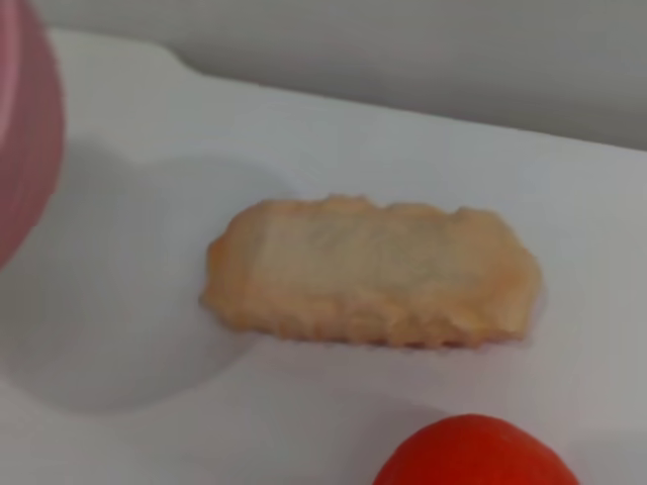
[request] Can you tell if the spot at pixel (204, 74) is more than 90 centimetres away from the camera?
(A) No
(B) Yes
[reply] (A)
[request] Can you tell if the spot at pixel (614, 49) is more than 60 centimetres away from the camera?
(A) Yes
(B) No
[reply] (B)
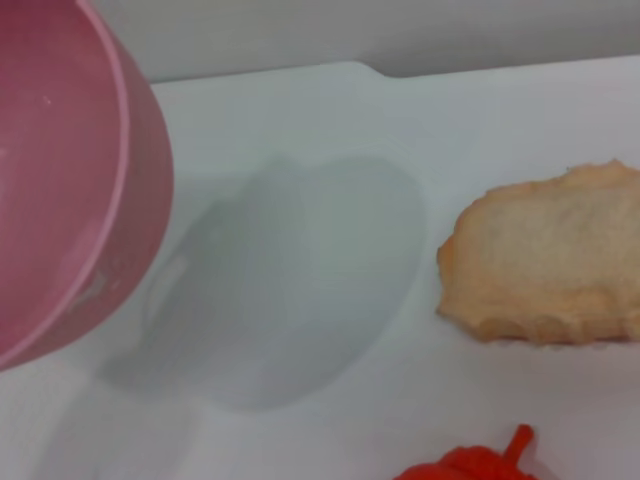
[request] Can you tell if the bowl at (60, 200) is more than 60 centimetres away from the camera?
(A) No
(B) Yes
[reply] (A)
[request] Can you tell if the spot at pixel (253, 252) is more than 25 centimetres away from the camera?
(A) Yes
(B) No
[reply] (A)
